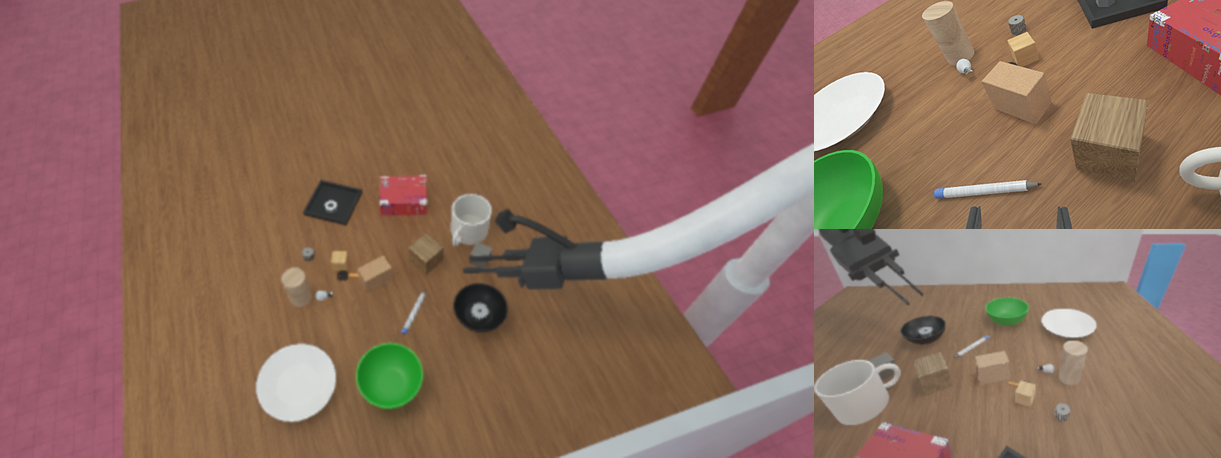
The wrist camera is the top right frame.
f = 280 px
[request] Estimate the distance from the fingertips to the block @ (x=1023, y=49). Give it in inches. Format: JSON
[reply] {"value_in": 11.5}
[request] Report the distance the box @ (x=1018, y=90) lies ahead of the fingertips along the gripper's heading. Give it in inches. Format: JSON
[reply] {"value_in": 7.5}
[request] How far across, left or right, is the cube @ (x=1109, y=135) from the jaws (inches)? Format: JSON Positive means right.
[reply] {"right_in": 2.9}
[request] Relative to the gripper, where exactly is the cylinder @ (x=948, y=32): left/right, above/below, ahead/behind (inches)? Format: JSON Count right and up and forward as positive.
[reply] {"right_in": -4.0, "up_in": 1.6, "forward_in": 12.6}
[request] Quick one: depth of the pen @ (x=985, y=189) (inches)? Format: JSON
[reply] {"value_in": 11.1}
[request] How far ahead, along the approach direction, is the bulb @ (x=965, y=67) from the gripper fingers (inches)? Format: JSON
[reply] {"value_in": 12.1}
[request] Does the bowl @ (x=846, y=191) lie closer than 5.5 in to the tips of the claw? Format: JSON
[reply] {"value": false}
